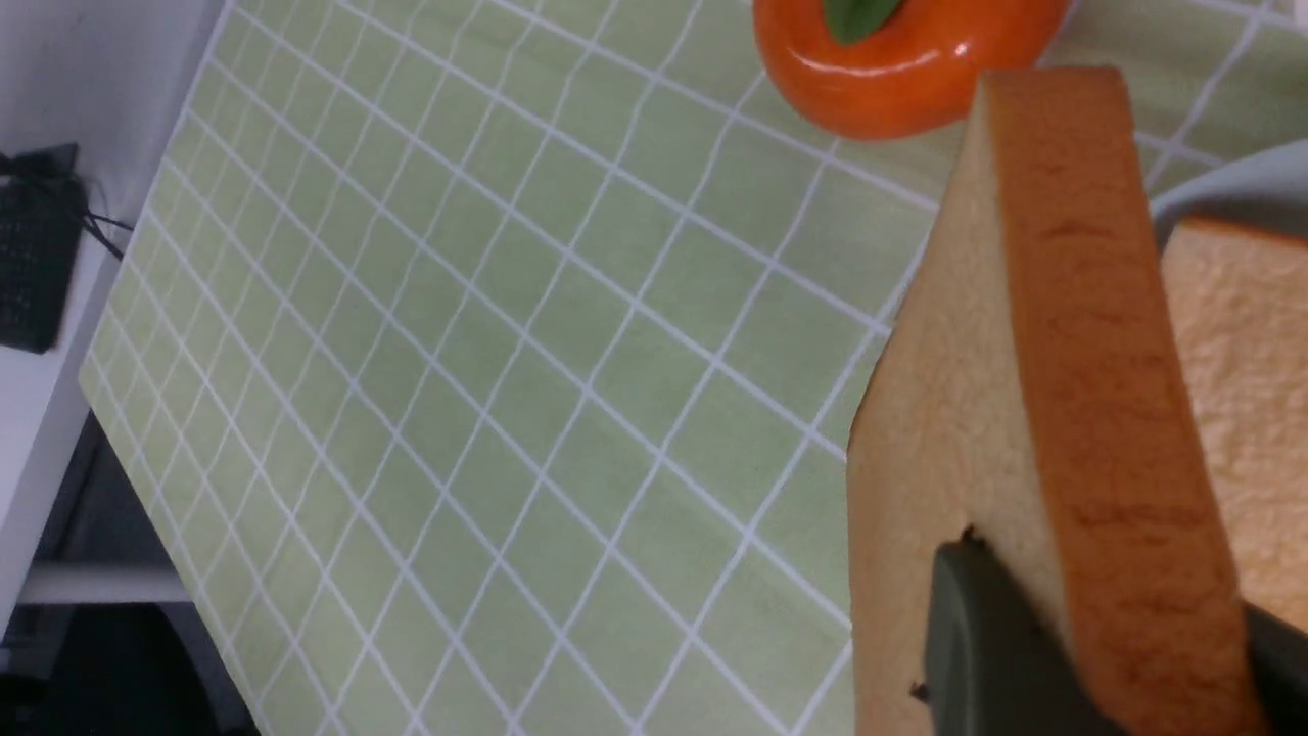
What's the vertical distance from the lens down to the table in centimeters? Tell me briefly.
The camera is 26.0 cm above the table.
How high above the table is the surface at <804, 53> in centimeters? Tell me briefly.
Measured up from the table, the surface at <804, 53> is at 5.3 cm.
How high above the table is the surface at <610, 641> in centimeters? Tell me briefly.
Relative to the table, the height of the surface at <610, 641> is 0.0 cm.
